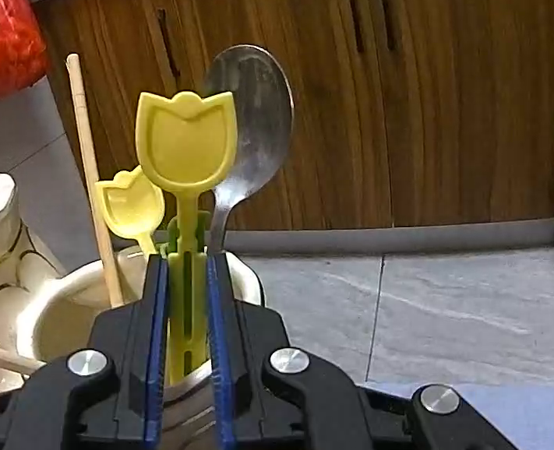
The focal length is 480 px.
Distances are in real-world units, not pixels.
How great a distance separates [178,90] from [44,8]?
396 mm

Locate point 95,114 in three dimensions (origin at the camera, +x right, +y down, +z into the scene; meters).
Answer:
(-0.444, -0.268, 1.098)

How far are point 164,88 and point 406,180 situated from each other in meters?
0.572

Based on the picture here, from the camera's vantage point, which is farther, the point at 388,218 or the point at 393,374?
the point at 388,218

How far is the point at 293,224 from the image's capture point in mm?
1149

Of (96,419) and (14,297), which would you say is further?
(14,297)

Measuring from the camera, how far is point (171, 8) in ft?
2.976

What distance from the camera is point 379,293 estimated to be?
41.56 inches

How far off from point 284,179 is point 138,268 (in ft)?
3.044

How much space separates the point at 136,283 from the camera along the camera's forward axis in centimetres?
16.7

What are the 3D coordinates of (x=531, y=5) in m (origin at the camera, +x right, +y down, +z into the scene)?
(0.508, -0.385, 0.756)

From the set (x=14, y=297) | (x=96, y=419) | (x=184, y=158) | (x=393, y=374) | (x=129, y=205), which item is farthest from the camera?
(x=393, y=374)

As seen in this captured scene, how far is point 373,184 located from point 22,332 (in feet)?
3.142

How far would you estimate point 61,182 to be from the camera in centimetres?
114.8

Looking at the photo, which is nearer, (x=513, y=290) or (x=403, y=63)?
(x=403, y=63)

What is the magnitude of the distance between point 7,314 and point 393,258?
1074mm

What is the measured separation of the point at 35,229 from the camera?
3.489 feet

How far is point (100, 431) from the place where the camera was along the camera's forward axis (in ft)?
0.223

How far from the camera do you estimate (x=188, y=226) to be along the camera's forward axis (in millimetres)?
127

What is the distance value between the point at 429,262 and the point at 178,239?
105.5 centimetres

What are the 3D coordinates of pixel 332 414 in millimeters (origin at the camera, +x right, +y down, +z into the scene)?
(10, 31, 73)

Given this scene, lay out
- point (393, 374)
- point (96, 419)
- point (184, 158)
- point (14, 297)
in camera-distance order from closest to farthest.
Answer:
point (96, 419) → point (184, 158) → point (14, 297) → point (393, 374)

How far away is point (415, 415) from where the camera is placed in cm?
7.5
